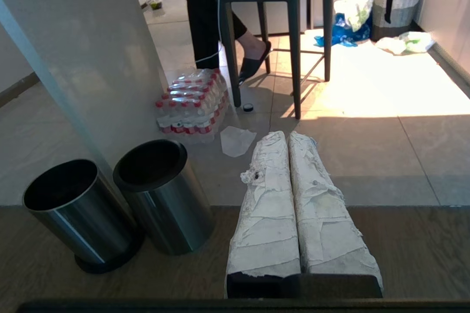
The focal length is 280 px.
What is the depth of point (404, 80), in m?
1.610
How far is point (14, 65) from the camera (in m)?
2.007
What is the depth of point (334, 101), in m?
1.517
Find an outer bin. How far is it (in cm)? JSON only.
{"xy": [69, 213], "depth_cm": 72.8}
